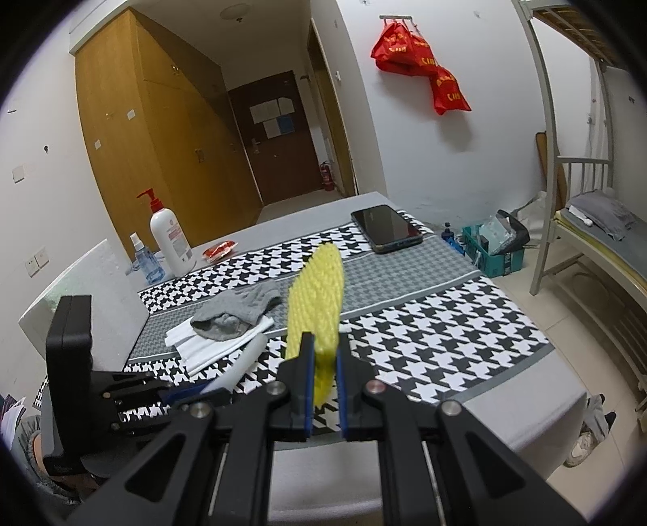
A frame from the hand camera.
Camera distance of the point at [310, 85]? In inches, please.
Estimated at 107.2 inches.
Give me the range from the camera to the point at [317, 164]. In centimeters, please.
It's roughly 363.4 centimeters from the lens.
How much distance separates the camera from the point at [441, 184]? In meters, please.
It's roughly 1.312 meters from the lens.
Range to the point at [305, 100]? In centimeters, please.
Approximately 307.3 centimeters.
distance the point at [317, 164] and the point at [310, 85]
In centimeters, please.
Around 129.3 centimeters, point to point.
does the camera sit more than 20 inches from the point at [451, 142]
Yes.
